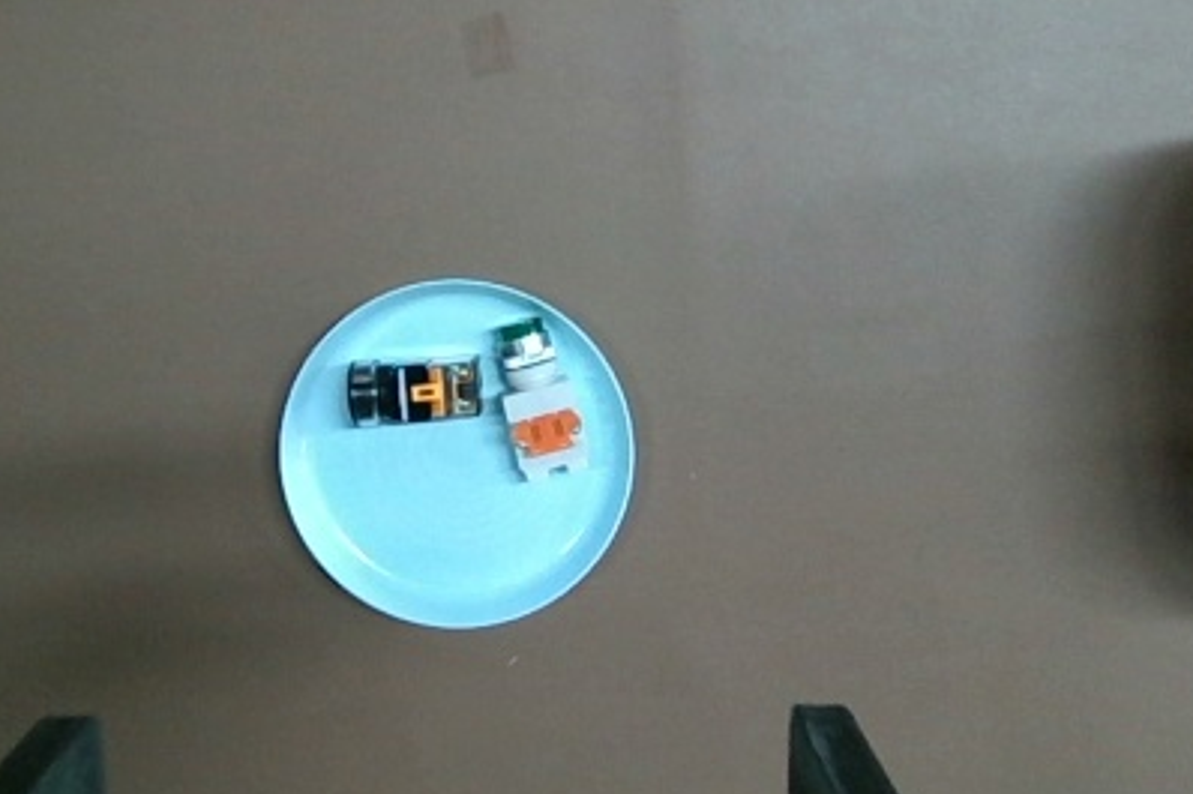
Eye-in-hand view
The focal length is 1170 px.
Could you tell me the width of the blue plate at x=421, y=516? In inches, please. I'd estimate 7.3 in.
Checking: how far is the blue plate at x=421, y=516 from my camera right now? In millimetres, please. It's 620 mm away.
